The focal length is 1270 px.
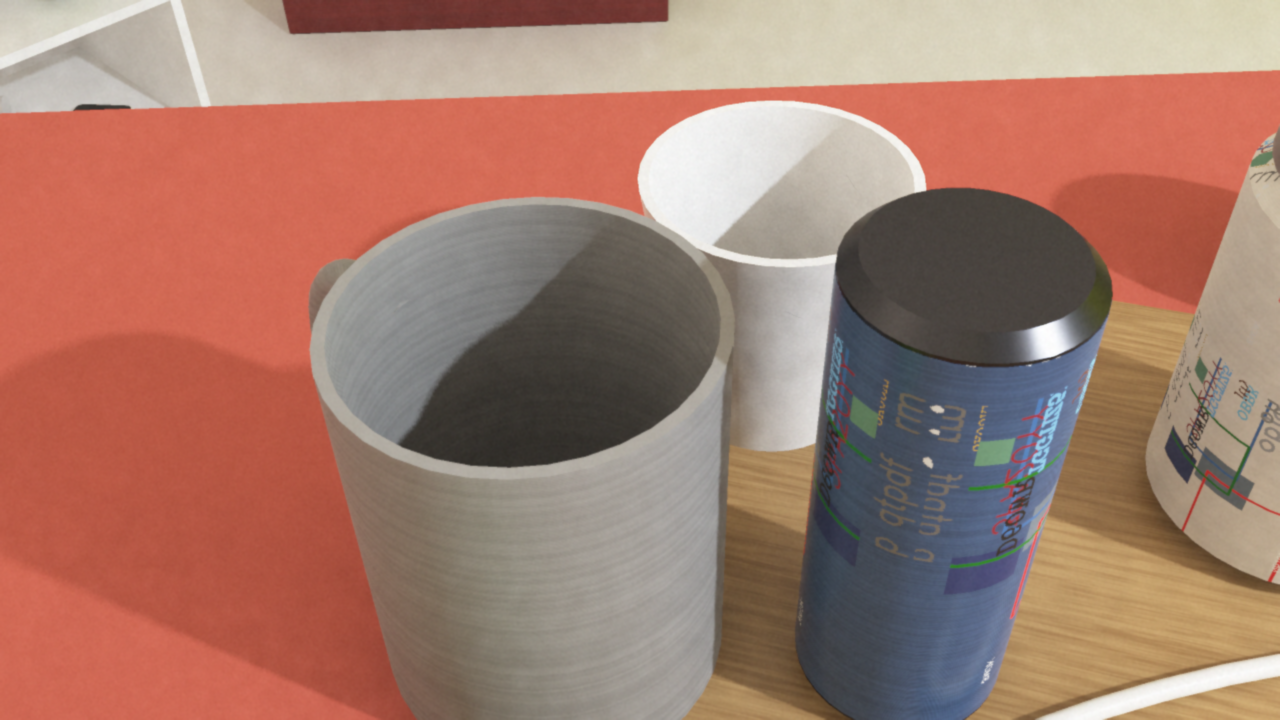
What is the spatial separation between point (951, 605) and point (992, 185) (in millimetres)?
254

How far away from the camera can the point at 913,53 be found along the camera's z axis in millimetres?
2221

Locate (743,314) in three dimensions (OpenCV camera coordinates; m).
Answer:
(0.028, -0.012, 0.344)

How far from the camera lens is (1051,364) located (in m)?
0.232

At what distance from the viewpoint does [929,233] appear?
25.2 centimetres

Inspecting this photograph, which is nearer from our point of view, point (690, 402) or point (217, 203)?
point (690, 402)

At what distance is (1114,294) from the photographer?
1.454ft

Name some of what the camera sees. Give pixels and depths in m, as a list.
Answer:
- cup (774, 210): 0.402 m
- mug (525, 385): 0.344 m

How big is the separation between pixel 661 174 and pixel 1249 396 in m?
0.168

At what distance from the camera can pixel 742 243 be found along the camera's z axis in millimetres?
408

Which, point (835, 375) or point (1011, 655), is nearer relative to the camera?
point (835, 375)

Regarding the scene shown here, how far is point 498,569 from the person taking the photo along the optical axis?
0.849ft

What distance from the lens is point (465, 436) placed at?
1.138ft

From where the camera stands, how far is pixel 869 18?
91.14 inches

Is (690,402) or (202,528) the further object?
(202,528)

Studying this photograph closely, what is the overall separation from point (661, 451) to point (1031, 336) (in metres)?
0.073

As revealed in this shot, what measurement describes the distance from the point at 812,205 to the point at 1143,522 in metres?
0.136

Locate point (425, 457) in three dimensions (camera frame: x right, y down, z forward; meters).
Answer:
(-0.041, 0.019, 0.244)
